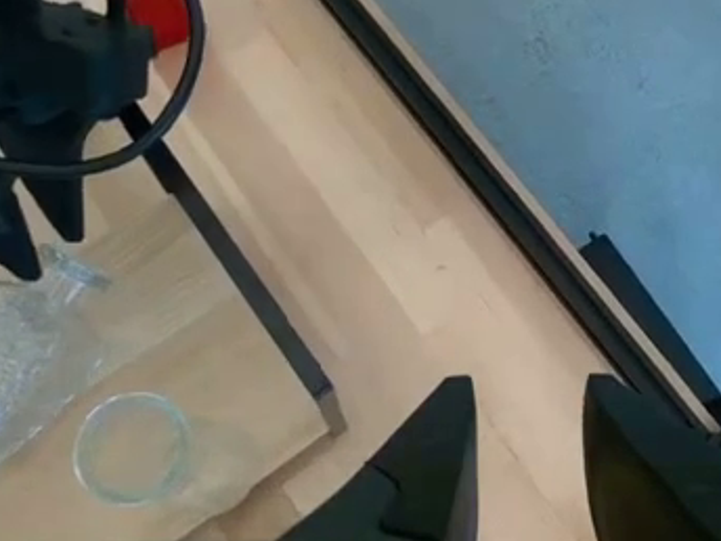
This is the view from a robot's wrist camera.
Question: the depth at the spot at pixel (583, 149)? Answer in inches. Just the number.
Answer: 59.0

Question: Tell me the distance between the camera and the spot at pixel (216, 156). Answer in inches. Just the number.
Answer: 21.8

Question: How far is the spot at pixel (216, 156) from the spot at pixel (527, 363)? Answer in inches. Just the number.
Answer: 11.3

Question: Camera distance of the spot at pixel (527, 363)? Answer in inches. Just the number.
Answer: 19.3

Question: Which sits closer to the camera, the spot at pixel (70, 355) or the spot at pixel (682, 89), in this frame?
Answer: spot at pixel (70, 355)

